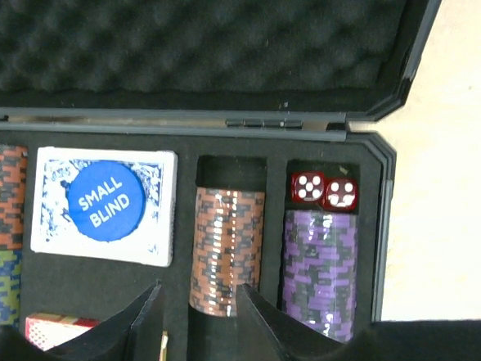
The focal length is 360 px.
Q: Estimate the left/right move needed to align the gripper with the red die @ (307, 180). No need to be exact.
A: right by 0.06 m
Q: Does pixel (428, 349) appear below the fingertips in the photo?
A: yes
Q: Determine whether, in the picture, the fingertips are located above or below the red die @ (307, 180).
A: below
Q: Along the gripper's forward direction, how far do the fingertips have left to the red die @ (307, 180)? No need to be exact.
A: approx. 0.07 m
